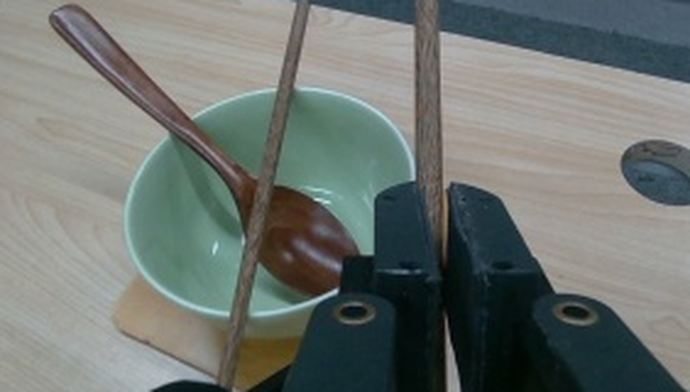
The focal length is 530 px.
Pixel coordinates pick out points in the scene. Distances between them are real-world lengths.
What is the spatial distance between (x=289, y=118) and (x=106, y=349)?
0.14m

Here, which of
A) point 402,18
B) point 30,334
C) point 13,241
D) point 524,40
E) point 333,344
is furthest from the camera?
point 402,18

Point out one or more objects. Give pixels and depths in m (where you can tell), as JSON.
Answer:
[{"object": "brown wooden chopstick", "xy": [429, 57]}, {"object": "dark wooden spoon", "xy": [177, 126], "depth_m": 0.246}]

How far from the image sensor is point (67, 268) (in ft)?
0.97

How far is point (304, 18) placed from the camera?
28.4 cm

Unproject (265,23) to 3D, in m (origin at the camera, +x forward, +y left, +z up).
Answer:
(0.420, 0.061, 0.135)

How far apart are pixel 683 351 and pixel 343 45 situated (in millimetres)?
289

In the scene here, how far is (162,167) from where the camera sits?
247 mm

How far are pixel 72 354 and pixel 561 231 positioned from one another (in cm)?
25.1

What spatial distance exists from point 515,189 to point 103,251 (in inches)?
9.01

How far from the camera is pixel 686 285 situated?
9.71 inches

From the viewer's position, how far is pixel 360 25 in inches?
15.97

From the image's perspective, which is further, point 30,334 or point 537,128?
point 537,128

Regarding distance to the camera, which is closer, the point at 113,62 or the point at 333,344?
the point at 333,344

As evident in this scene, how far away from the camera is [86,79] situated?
0.40m

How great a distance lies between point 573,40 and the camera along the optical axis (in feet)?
4.22

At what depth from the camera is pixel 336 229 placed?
253 millimetres

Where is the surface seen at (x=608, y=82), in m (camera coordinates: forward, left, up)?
(0.341, -0.176, 0.076)
